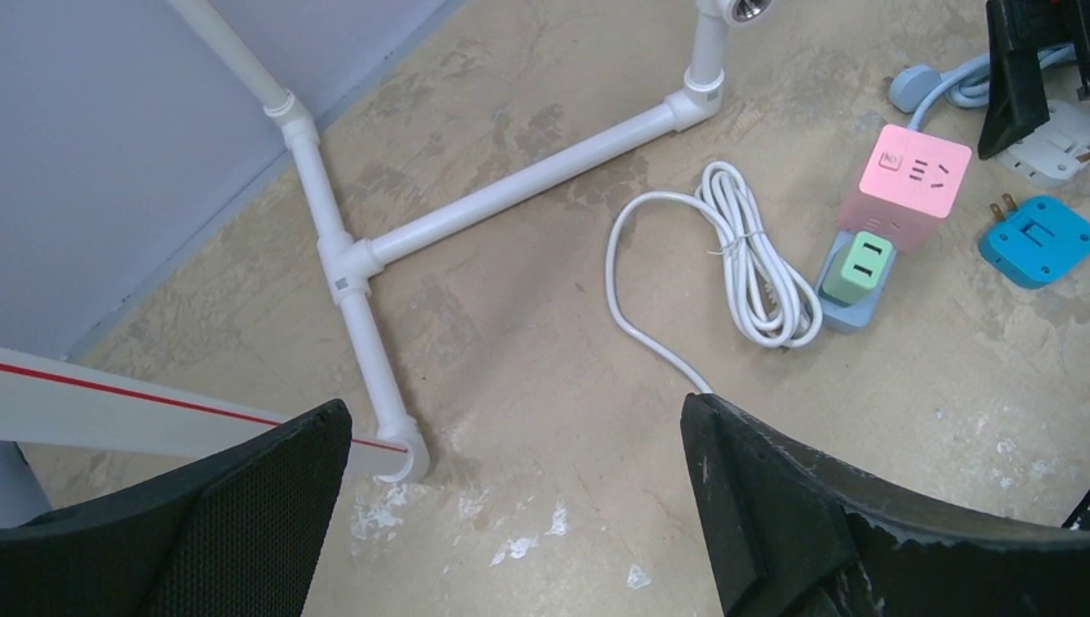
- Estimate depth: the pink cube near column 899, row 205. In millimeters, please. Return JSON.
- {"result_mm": 371}
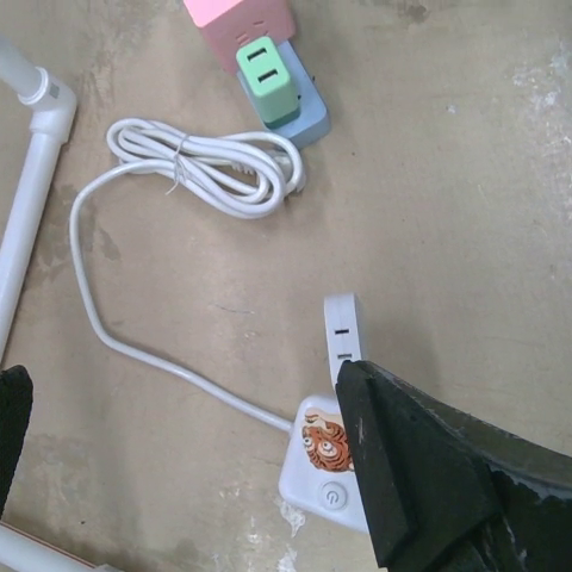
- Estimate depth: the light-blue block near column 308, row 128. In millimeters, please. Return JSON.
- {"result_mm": 354}
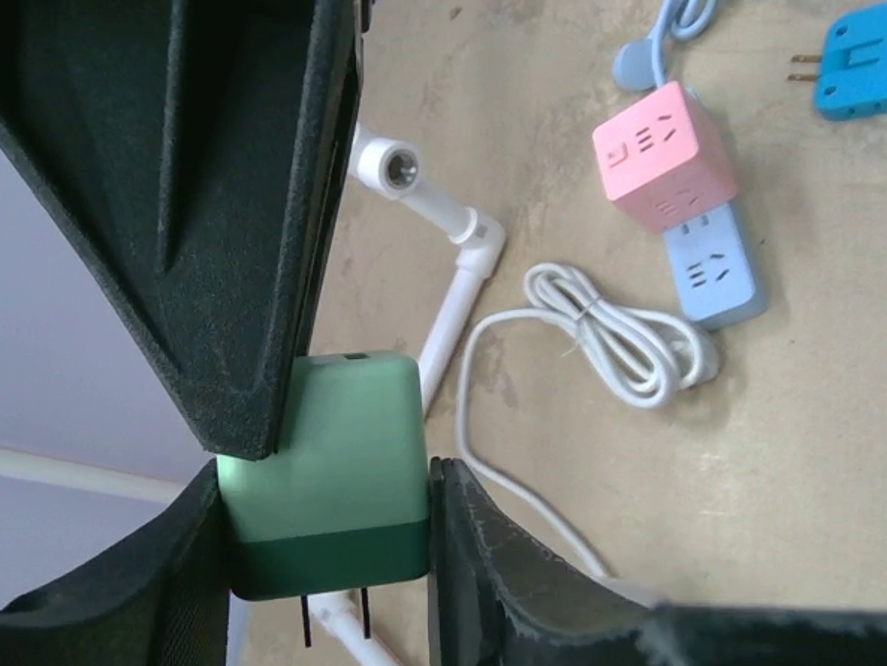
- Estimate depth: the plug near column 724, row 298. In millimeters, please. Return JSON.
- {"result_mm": 388}
